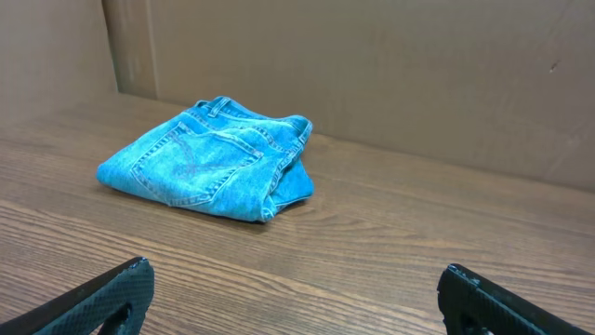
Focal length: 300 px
how much left or right till im lined up with the waistband at pixel (224, 106)
In cm, please. Use signs: + is left. -> +12.4
how much left or right till im lined up with the cloth at pixel (214, 164)
In cm, please. Use signs: + is left. -> +10.9
how far ahead along the gripper direction is the waistband at pixel (224, 106)
In cm, please. -> 42.4
